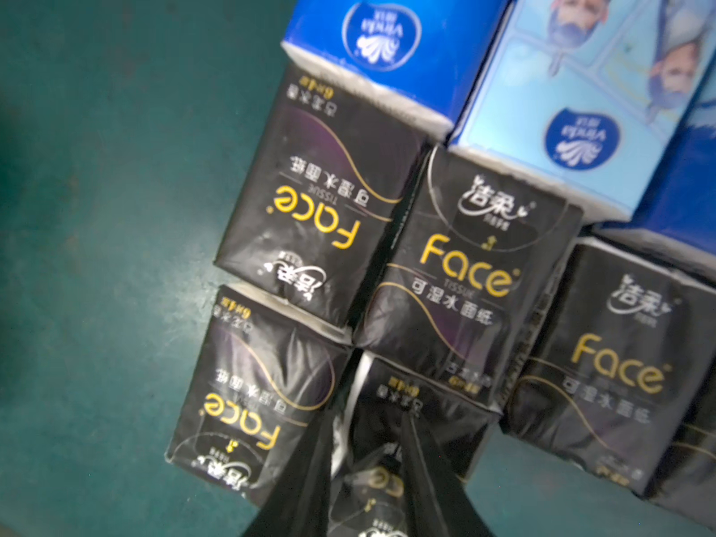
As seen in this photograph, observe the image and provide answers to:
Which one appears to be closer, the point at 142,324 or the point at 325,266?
the point at 325,266

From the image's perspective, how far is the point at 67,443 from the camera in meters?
0.130

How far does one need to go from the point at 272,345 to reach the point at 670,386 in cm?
11.9

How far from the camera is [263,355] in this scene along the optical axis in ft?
0.310

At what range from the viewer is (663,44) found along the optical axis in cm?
7.7

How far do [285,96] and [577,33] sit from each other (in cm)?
7.9

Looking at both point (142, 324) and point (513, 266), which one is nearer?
point (513, 266)

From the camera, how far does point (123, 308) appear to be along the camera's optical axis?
0.121 m

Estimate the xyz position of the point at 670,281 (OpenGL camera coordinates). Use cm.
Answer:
(8.9, -0.3, -8.6)

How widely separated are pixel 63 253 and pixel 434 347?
0.148m

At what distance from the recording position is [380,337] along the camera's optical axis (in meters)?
0.092

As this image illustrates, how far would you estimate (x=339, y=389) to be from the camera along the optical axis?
0.319 ft

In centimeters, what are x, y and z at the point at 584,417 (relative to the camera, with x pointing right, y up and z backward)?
(6.7, -4.1, -9.1)

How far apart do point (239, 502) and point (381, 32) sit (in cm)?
16.8

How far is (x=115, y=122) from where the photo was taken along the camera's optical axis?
0.113 metres

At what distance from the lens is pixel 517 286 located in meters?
0.088

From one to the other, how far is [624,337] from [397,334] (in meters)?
0.065

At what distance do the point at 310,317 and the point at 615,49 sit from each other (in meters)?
0.106

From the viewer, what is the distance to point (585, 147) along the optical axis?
8.0 cm

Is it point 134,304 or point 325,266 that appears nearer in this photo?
point 325,266

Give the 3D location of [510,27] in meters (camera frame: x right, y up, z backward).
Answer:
(0.040, 0.059, -0.079)
